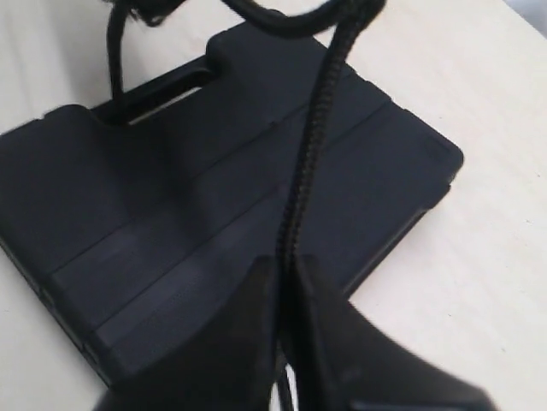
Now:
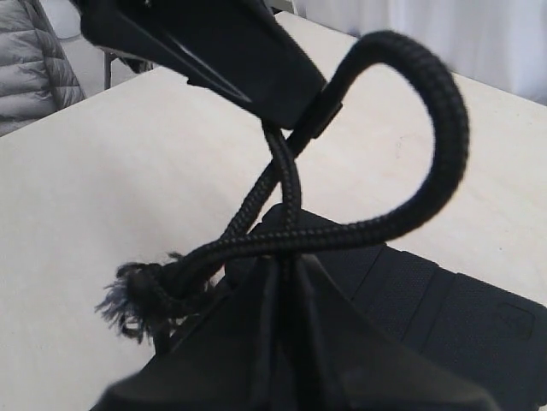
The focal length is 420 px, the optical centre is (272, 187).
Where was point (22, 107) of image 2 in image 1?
out of view
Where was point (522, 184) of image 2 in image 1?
[475, 75]
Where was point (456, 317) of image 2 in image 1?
[391, 137]
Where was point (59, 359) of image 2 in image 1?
[17, 92]
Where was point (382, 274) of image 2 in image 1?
[342, 92]
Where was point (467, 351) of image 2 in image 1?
[391, 160]
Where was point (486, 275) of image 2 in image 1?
hidden
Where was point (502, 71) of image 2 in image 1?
out of view
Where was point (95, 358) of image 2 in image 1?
[54, 101]
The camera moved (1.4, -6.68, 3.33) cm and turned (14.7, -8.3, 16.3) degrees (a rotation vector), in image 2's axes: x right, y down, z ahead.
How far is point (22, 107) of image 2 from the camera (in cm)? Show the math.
Same point in image 1: out of view, so can't triangulate
Depth by eye ~ 104.2 cm
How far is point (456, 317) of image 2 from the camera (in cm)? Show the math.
Same point in image 1: (391, 137)
Lens distortion: small
Without the rotation = (391, 137) rotated by (-14.7, 8.3, -16.3) degrees = (454, 202)
Parallax in y = 202 - 317 = -115 px
Pixels from centre = 202 - 187 = 15 px
Depth = (focal length * move down - pixels from centre * move ahead) / parallax = (420 * (-6.68) - 15 * 3.33) / (-115) = (-2805.6 - 49.95) / (-115) = -2855.55 / (-115) = 24.8 cm
